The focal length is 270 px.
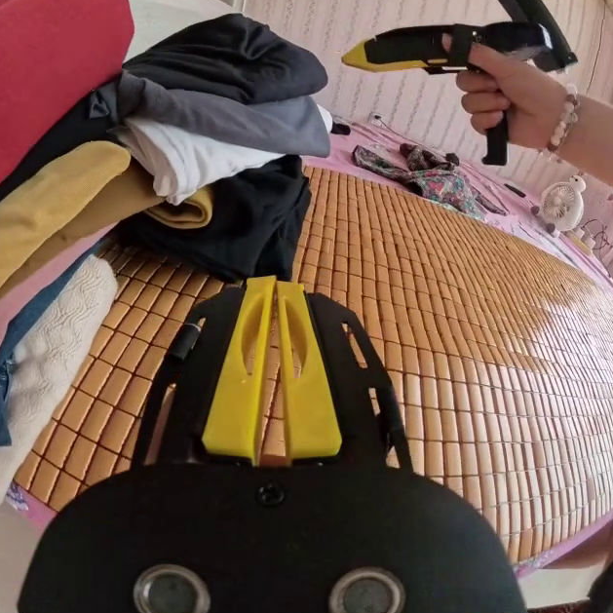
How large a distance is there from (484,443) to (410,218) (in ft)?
1.66

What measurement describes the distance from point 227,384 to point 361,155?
97.8cm

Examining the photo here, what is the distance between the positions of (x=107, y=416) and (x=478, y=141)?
219.8 cm

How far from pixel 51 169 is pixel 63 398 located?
0.679 ft

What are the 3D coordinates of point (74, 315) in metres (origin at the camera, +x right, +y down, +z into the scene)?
(-0.214, 0.014, 0.197)

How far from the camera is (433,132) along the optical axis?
1.47 m

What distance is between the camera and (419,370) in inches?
12.76

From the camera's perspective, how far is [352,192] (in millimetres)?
629

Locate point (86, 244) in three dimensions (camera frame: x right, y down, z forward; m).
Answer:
(-0.189, -0.050, 0.183)

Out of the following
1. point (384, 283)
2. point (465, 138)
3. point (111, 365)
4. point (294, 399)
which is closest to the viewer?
point (294, 399)

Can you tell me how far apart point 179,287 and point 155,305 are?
4.0 centimetres

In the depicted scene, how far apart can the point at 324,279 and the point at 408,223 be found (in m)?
0.33

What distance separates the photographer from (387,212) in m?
0.60

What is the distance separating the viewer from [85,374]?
0.21m

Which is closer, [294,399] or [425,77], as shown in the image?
[294,399]

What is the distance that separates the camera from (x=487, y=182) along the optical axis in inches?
47.74

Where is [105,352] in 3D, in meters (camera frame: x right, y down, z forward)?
(-0.207, 0.053, 0.236)

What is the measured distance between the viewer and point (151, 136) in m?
0.16

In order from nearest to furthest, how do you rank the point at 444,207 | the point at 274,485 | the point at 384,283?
1. the point at 274,485
2. the point at 384,283
3. the point at 444,207

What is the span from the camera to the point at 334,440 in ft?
0.21

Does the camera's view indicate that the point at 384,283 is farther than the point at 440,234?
No

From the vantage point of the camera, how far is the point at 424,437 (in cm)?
26.6

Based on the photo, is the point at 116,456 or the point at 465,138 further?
the point at 465,138
